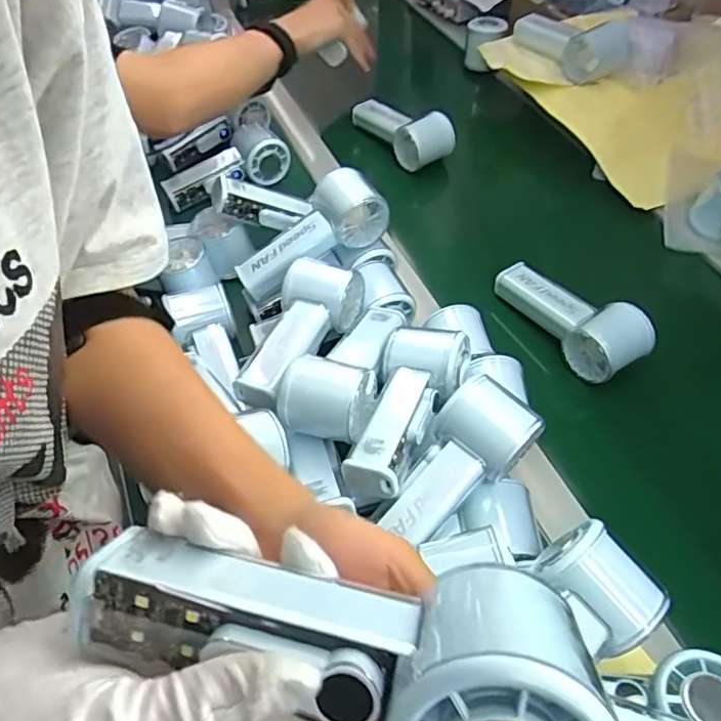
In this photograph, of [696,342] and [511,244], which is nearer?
[696,342]

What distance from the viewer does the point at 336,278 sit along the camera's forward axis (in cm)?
49.9

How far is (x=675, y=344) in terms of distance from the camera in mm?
770

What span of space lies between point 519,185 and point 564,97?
124mm

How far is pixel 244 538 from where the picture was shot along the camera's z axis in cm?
19.7

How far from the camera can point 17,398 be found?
0.19 m

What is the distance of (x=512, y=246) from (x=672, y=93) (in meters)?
0.26

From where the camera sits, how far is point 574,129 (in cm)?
72.3

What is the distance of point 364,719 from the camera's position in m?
0.15

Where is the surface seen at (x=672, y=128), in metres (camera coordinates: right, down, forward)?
(0.378, -0.280, 0.744)

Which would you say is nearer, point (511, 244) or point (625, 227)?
point (625, 227)

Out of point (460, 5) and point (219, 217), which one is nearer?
point (219, 217)

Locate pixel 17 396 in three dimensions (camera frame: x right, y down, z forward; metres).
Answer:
(-0.112, 0.012, 0.187)

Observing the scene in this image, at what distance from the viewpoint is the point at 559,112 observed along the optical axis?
2.436ft

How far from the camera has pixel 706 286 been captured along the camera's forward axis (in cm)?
68.3

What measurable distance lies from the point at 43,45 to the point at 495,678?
0.790 ft

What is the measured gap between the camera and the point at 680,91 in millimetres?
770

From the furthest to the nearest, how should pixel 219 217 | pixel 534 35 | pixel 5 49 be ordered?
pixel 534 35 > pixel 219 217 > pixel 5 49

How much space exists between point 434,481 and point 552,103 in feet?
1.81

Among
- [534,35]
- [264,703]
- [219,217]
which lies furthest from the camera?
[534,35]

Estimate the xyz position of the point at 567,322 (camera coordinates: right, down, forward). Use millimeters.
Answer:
(189, -34, 549)

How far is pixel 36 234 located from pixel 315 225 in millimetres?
375
